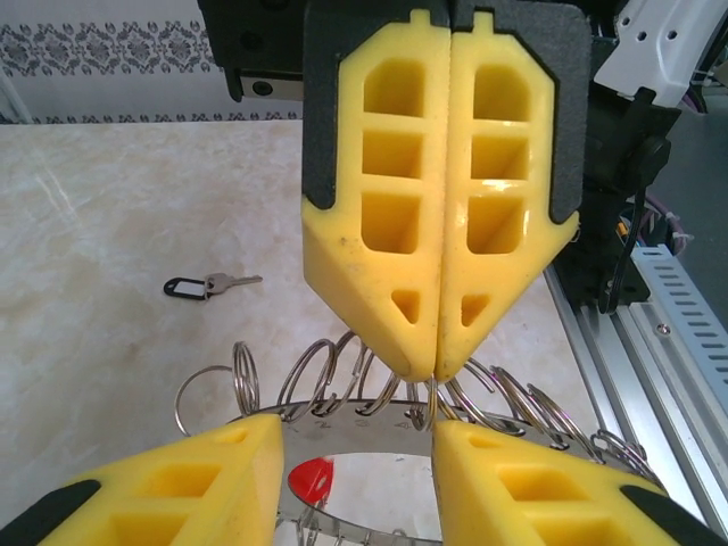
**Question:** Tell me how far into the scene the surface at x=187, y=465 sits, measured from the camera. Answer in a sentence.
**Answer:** The surface at x=187, y=465 sits about 7.2 cm away.

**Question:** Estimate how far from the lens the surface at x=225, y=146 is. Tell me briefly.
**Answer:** Maybe 58.2 cm.

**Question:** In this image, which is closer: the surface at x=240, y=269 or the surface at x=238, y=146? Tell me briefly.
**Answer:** the surface at x=240, y=269

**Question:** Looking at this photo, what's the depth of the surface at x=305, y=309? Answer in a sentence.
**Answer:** It's about 39.2 cm away.

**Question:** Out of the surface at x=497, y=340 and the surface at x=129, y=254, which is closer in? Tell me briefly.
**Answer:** The surface at x=497, y=340.

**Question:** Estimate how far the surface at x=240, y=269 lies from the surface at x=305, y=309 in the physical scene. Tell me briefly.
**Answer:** Close to 8.3 cm.

